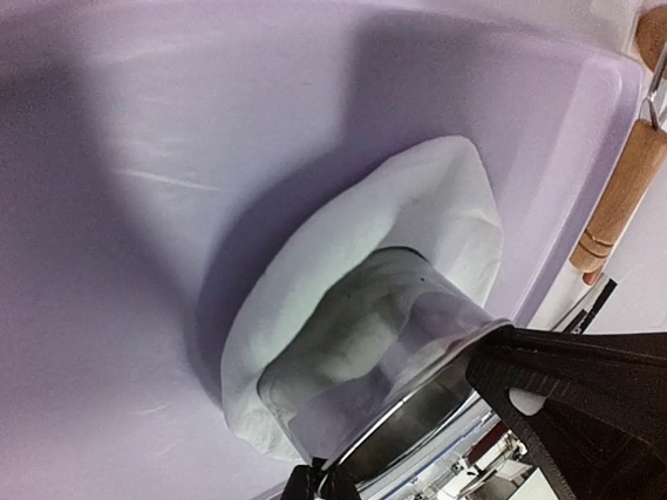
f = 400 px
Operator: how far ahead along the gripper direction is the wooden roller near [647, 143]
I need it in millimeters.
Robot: The wooden roller near [647, 143]: 127 millimeters.
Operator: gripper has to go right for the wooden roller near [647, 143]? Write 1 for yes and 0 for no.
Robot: 1
